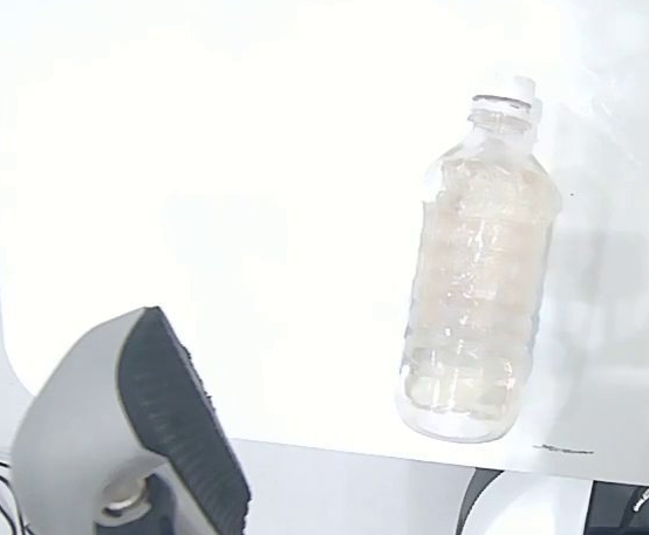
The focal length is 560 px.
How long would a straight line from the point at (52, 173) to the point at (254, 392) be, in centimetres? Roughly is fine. Roughly 18cm in a straight line.
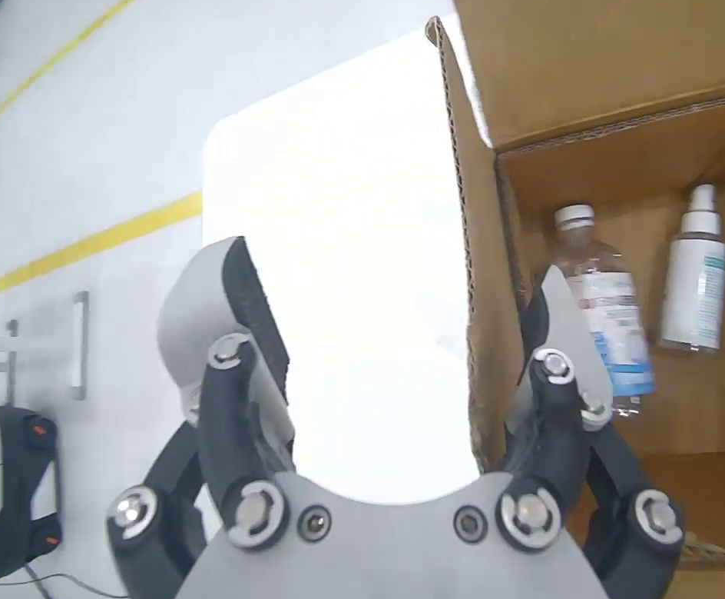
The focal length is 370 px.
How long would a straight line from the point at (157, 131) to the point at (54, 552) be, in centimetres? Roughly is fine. Roughly 195cm in a straight line.
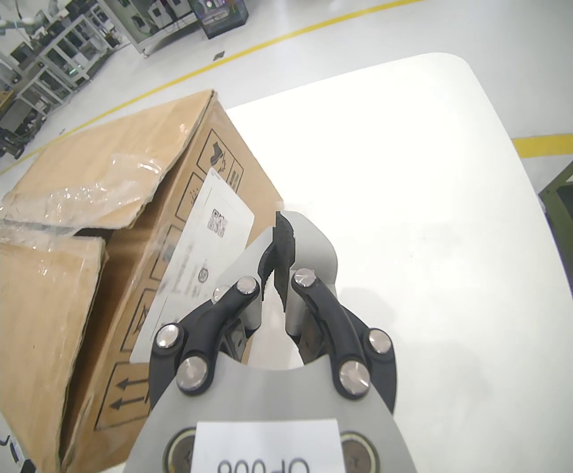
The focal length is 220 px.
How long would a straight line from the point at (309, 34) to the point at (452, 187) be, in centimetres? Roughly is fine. Roughly 202cm in a straight line.
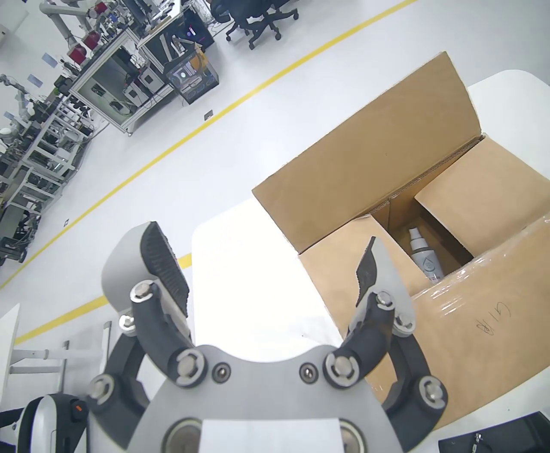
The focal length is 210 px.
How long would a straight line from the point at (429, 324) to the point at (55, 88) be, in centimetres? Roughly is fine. Roughly 725cm in a straight line.
